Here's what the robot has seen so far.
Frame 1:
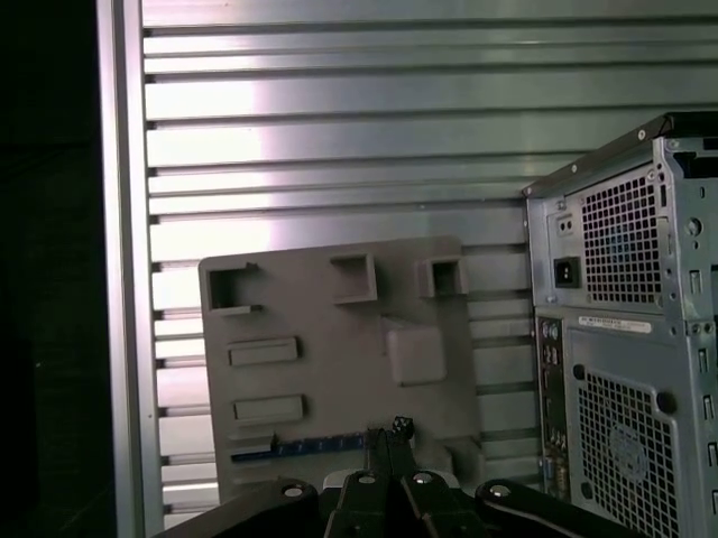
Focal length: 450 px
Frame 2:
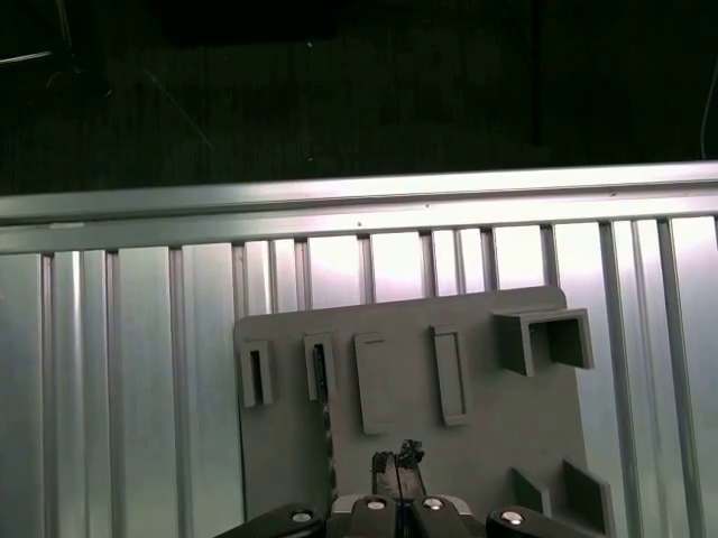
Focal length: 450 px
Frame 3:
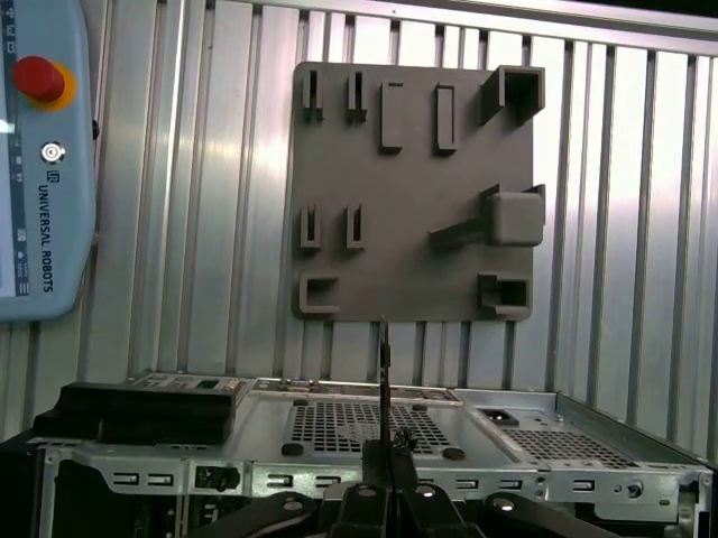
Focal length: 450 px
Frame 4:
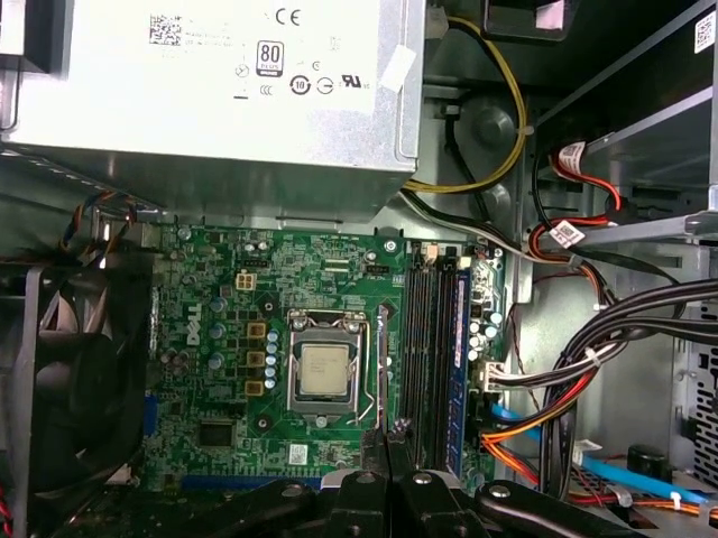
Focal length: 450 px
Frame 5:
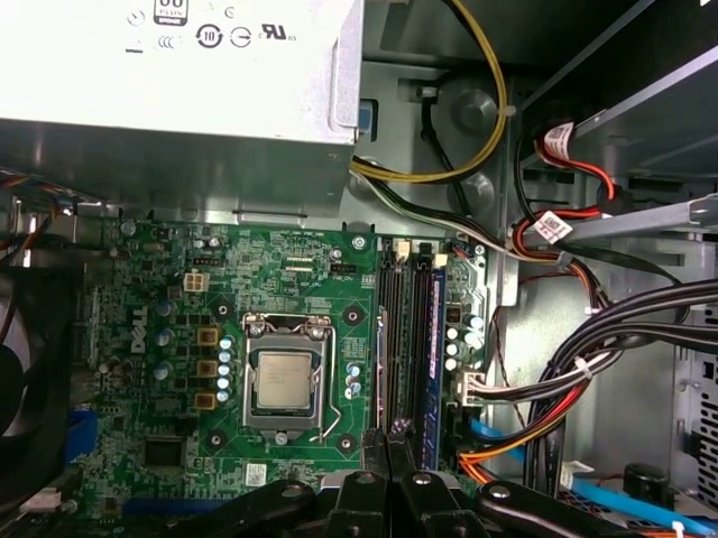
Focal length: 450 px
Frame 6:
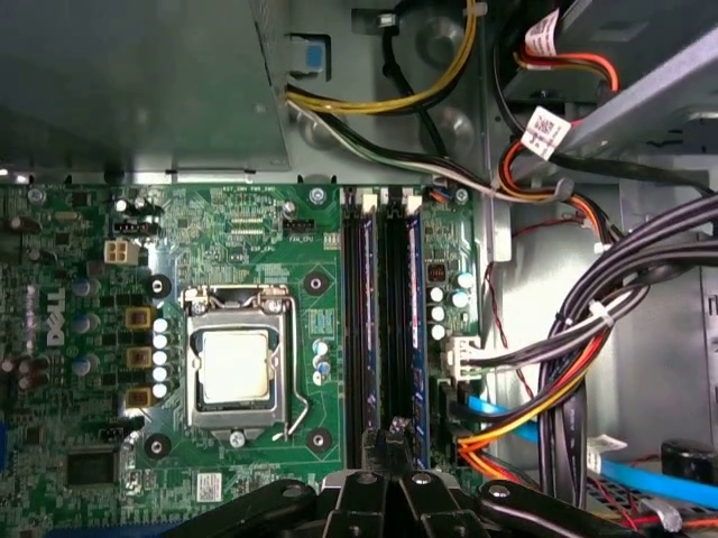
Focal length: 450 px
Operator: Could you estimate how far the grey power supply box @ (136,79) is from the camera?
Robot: 13.2 cm.
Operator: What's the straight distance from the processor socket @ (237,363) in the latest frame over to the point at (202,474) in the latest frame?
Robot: 5.5 cm.
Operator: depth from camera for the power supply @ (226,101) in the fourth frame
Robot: 14.5 cm.
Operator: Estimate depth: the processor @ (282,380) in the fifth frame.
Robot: 25.2 cm.
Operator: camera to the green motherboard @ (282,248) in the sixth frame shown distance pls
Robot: 21.7 cm.
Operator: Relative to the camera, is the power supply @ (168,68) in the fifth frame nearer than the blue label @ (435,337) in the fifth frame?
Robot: Yes.
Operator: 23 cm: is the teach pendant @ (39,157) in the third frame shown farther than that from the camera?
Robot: Yes.
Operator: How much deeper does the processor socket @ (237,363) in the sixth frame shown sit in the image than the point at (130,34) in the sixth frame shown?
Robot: 9.7 cm.
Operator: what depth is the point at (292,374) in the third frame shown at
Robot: 37.0 cm.
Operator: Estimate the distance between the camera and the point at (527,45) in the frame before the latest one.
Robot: 23.9 cm.
